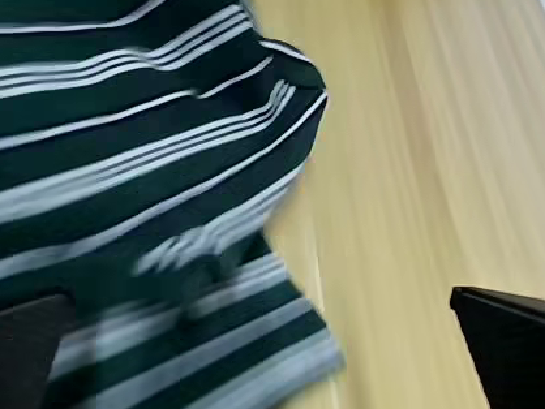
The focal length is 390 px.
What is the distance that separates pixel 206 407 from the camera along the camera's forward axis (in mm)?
123

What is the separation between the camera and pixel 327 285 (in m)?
0.181

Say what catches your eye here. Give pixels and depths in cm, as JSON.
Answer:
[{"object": "striped cloth", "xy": [43, 172], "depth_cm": 12.8}]

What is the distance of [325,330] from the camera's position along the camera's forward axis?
0.549ft

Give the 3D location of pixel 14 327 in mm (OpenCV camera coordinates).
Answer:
(-47, 22, 69)

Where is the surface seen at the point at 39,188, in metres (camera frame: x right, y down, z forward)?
(-0.073, -0.005, 0.125)

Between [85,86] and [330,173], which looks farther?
[330,173]

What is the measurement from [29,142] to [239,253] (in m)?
0.081

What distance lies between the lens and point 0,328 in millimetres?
65

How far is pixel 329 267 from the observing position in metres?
0.187

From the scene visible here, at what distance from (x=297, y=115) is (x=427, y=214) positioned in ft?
0.373

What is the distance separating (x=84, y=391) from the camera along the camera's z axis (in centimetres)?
10.5

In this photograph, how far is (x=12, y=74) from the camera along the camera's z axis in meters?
0.138

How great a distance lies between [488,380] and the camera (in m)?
0.080

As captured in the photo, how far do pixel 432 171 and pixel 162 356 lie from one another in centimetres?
23.6

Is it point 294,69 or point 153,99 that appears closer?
point 153,99

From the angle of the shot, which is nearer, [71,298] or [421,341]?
[71,298]

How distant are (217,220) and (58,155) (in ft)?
0.192
